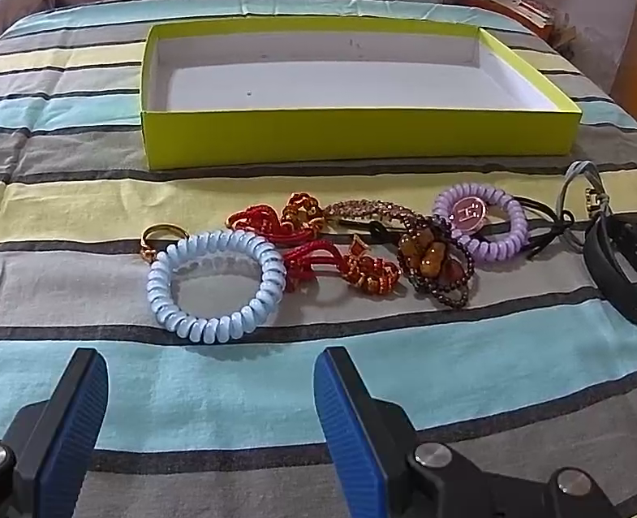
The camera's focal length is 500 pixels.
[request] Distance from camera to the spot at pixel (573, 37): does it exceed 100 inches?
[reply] No
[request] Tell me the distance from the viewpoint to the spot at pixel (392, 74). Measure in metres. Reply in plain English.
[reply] Relative to the camera, the spot at pixel (392, 74) sits at a depth of 0.36 metres.
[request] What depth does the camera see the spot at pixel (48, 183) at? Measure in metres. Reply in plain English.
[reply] From where the picture was taken, the spot at pixel (48, 183) is about 0.23 metres away.
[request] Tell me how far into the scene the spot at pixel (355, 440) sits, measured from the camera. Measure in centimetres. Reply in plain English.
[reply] The spot at pixel (355, 440) appears at a camera distance of 9 centimetres.
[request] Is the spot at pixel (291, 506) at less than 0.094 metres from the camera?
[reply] No
